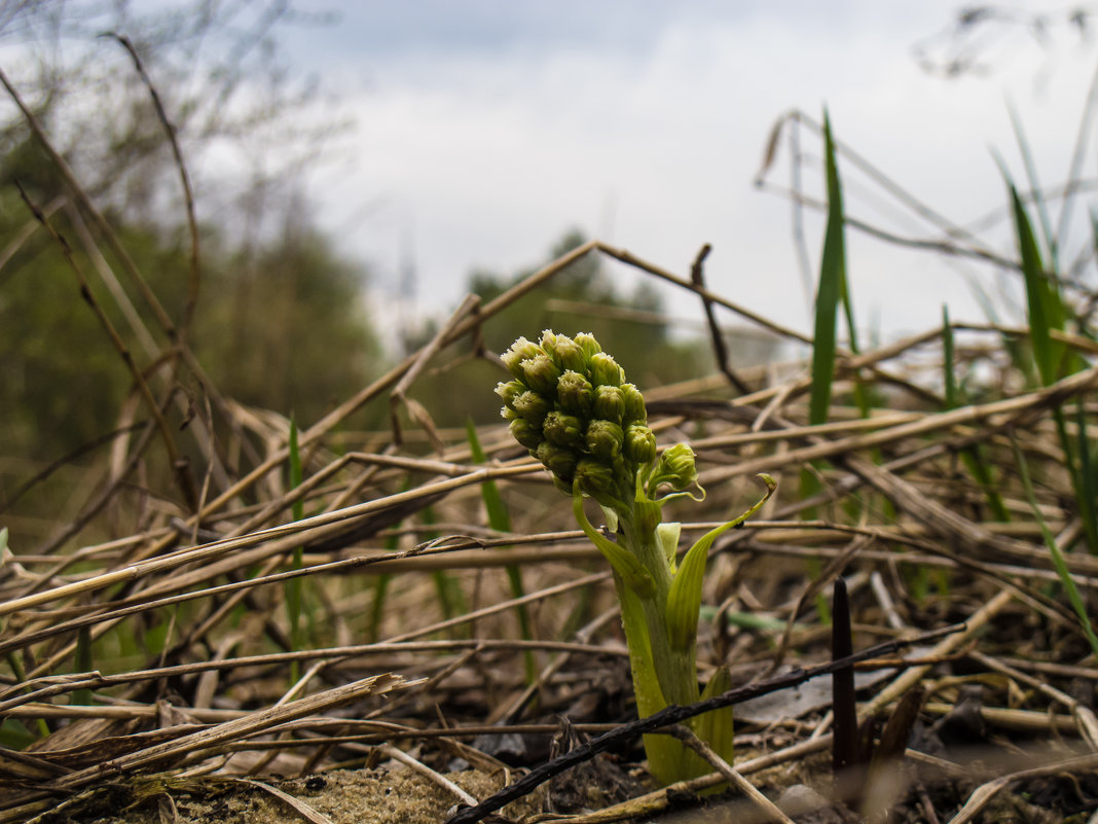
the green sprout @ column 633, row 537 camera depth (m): 0.221
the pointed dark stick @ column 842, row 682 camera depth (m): 0.226
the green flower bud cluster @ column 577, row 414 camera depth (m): 0.216
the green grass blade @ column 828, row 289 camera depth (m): 0.318
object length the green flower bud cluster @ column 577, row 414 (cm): 4.6
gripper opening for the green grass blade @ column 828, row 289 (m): 0.009
